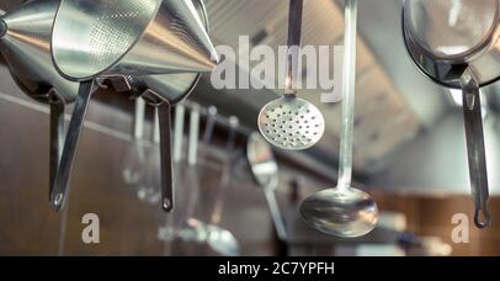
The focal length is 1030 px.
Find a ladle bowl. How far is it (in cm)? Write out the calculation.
Position in the image: (340, 212)
Edge pixels: (301, 208), (377, 215)
Apparent span = sqrt((377 - 301)**2 + (215 - 208)**2) = 76 px
Real span ~ 10.5 cm
Depth = focal length * real span / apparent span = 1030 * 10.5 / 76 = 142.3 cm
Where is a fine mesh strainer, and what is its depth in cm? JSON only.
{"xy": [125, 26], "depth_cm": 143.6}
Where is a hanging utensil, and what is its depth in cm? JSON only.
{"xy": [469, 36], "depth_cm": 144.2}
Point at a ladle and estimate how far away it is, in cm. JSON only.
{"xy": [345, 197], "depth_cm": 141.9}
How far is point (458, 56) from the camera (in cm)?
143.7
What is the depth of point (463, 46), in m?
1.440
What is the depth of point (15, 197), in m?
2.097
